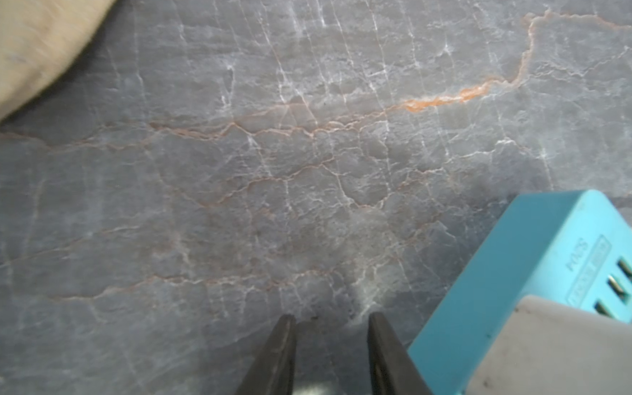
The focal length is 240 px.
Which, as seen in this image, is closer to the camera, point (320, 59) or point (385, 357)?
point (385, 357)

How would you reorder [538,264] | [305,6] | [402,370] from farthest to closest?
[305,6] > [538,264] > [402,370]

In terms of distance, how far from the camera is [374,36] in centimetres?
11.7

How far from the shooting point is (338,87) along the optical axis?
112mm

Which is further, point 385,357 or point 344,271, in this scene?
point 344,271

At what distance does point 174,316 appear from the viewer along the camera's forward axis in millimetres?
94

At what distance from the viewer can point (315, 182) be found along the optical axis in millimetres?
107

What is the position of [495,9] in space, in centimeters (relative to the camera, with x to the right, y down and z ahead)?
(10.3, -10.2, 13.2)

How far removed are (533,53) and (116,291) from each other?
0.767 ft

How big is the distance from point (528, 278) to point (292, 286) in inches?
3.66

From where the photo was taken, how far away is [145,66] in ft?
0.32

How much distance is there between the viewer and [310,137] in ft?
0.35

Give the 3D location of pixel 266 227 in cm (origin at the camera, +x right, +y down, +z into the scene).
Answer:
(-2.0, 1.2, 10.2)

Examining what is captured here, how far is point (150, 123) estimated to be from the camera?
9.7cm

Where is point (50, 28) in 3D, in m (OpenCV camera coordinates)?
(-0.088, -0.052, 0.083)

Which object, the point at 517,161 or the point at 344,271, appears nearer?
the point at 344,271

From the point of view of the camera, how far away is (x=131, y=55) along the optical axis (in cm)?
9.7

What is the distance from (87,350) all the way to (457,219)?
0.519ft

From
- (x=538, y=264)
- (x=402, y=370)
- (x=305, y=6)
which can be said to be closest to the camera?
(x=402, y=370)

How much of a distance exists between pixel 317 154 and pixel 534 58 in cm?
14.4

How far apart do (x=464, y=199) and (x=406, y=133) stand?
0.04m

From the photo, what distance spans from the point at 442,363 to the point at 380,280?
0.119ft

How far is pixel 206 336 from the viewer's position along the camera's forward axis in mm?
96
